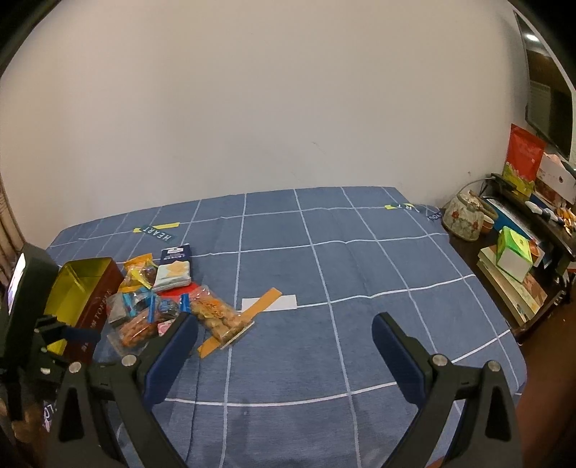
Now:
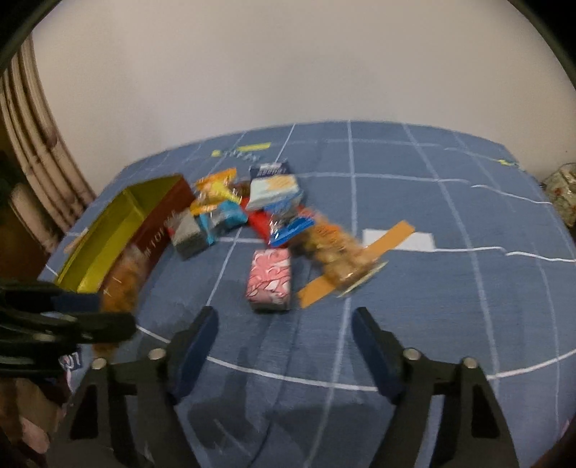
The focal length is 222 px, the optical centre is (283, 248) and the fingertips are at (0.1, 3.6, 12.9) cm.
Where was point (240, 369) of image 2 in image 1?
[167, 400]
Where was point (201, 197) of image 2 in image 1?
[127, 279]
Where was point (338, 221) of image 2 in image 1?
[221, 295]
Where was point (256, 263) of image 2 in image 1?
[161, 331]
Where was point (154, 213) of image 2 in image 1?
[95, 292]
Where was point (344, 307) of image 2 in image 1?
[228, 355]
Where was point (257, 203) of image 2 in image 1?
[159, 286]
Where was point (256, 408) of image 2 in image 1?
[181, 422]
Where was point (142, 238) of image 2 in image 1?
[89, 312]
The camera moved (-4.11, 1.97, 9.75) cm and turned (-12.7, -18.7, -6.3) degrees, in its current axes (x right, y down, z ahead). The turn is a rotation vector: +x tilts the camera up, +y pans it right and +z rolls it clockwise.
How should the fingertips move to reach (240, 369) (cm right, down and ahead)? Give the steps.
In image 1: (167, 400)
Lens distortion: too large to triangulate
Estimated depth ≈ 14.7 cm
Right of the camera ≈ -3.3 cm
Down from the camera ≈ 9.1 cm
Offset = (right, down, depth) - fingertips = (-3.3, 9.1, 14.7) - (0.1, 3.6, 12.9) = (-3.4, 5.5, 1.8) cm
Is that point where the fingertips would close? no
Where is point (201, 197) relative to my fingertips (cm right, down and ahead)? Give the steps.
In image 1: (127, 279)
Lens distortion: too large to triangulate
Estimated depth ≈ 28.1 cm
Right of the camera ≈ -11.2 cm
Down from the camera ≈ -7.0 cm
Offset = (right, down, depth) - fingertips = (-11.2, -7.0, 28.1) - (0.1, 3.6, 12.9) = (-11.3, -10.6, 15.2) cm
Is that point where the fingertips would close? no
